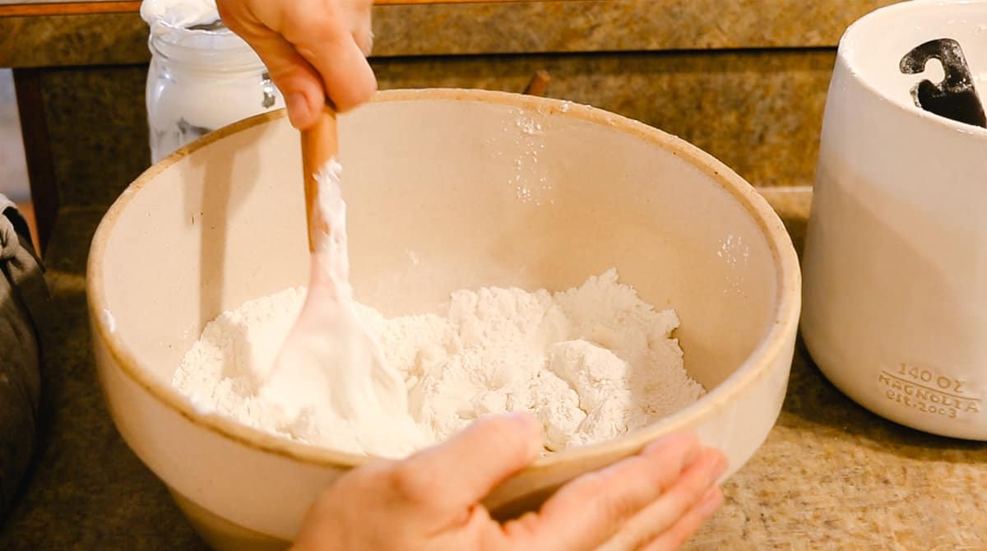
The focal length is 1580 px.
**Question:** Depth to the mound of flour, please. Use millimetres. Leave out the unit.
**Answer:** 856

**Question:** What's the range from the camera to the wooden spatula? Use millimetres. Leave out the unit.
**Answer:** 807

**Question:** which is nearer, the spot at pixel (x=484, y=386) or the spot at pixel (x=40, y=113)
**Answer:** spot at pixel (x=484, y=386)

